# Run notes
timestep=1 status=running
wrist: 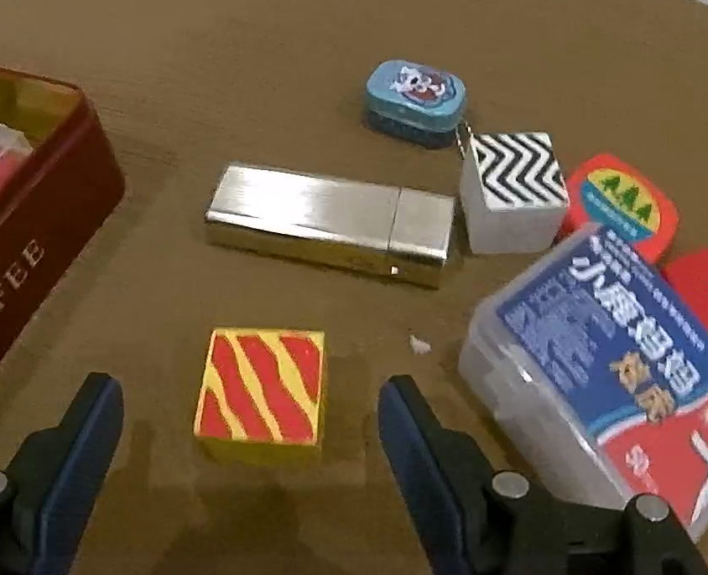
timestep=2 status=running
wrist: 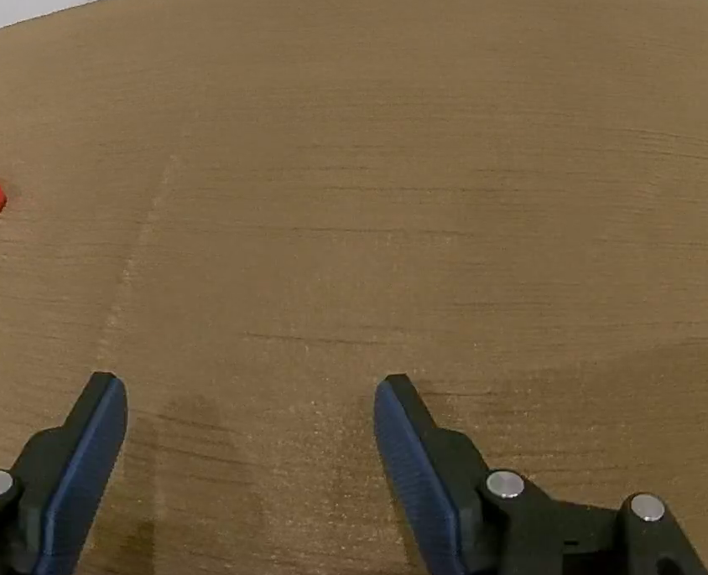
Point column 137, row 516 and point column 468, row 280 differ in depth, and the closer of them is point column 137, row 516.
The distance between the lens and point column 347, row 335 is 15.8 cm.
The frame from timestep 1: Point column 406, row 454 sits 9.9 cm from the camera.
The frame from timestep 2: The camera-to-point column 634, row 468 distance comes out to 12.3 cm.
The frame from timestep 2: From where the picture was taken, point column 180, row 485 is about 13.0 cm away.
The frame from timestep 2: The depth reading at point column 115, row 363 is 15.3 cm.
